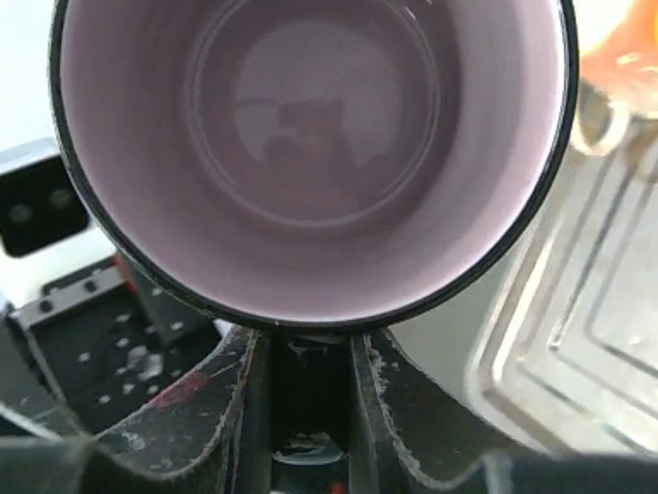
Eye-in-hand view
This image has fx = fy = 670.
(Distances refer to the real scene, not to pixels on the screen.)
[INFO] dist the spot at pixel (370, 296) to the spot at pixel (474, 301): 46.2cm
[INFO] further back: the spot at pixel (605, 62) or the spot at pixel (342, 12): the spot at pixel (605, 62)
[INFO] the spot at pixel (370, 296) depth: 11.6cm
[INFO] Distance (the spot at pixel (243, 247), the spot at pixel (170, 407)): 4.7cm
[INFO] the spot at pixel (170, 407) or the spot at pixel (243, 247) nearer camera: the spot at pixel (170, 407)
